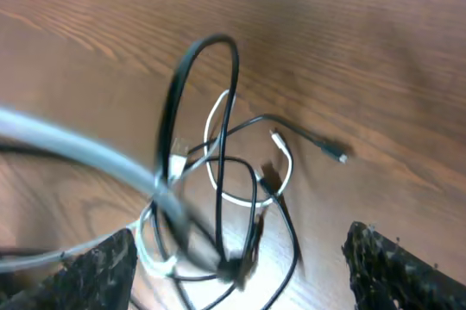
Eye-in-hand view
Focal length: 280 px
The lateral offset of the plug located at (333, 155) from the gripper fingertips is ten centimetres to the right.
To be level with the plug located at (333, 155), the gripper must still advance nineteen centimetres.
